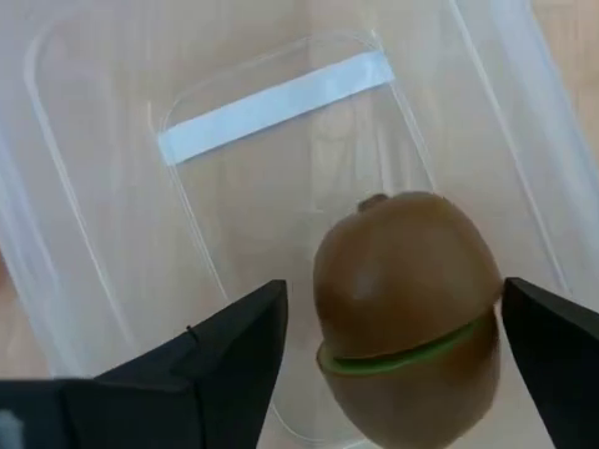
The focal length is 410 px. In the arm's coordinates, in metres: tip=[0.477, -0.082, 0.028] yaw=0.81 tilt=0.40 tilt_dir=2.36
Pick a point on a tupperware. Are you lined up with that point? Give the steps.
Tupperware: pixel (91, 250)
Going straight down, the gripper lands at: (393, 295)
Offset right in the picture ~ -0.099 m
Offset up in the picture ~ 0.012 m
Picture right, in the arm's axes = (cos(yaw), sin(yaw)) = (cos(0.81), sin(0.81)) = (0.689, 0.724)
Picture up, in the arm's axes = (-sin(yaw), cos(yaw)) = (-0.724, 0.689)
Move = offset right * picture right + offset up * picture up = -0.099 * (0.689, 0.724) + 0.012 * (-0.724, 0.689) = (-0.077, -0.063) m
Goal = tip + move = (0.477, -0.082) + (-0.077, -0.063) = (0.400, -0.145) m
Distance to move = sqrt((-0.077)**2 + (-0.063)**2) = 0.099 m
Lined up (within 0.02 m)? 0.099 >= 0.02, so no
